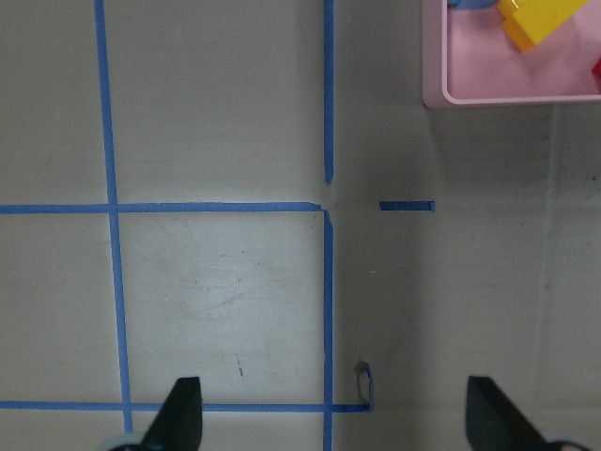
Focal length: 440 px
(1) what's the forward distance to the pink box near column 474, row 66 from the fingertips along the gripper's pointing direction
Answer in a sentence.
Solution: The axial distance from the jaws to the pink box near column 474, row 66 is 320 millimetres.
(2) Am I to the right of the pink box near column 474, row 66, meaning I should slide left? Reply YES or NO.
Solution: NO
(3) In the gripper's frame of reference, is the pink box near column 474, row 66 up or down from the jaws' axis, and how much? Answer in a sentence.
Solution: The TCP, moving up or down in gripper coordinates to center on the pink box near column 474, row 66, needs to go 191 millimetres up.
